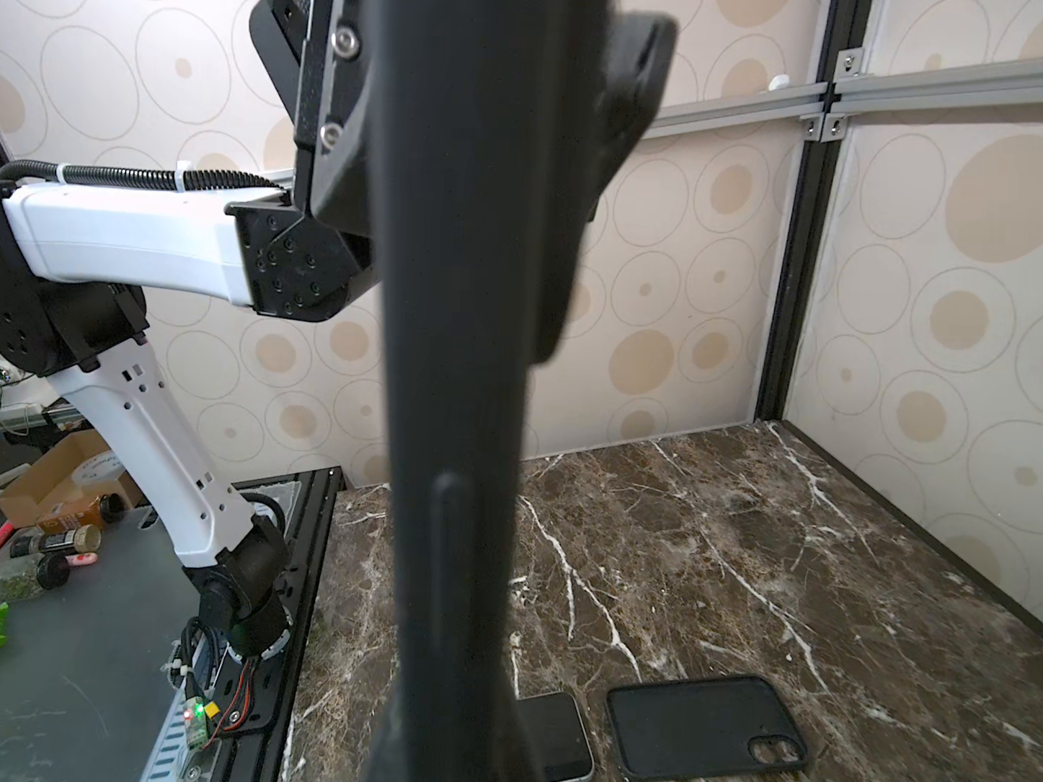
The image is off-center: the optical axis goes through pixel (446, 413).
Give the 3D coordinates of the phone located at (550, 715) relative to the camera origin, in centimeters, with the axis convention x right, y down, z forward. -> [1.6, 4.4, 7.7]
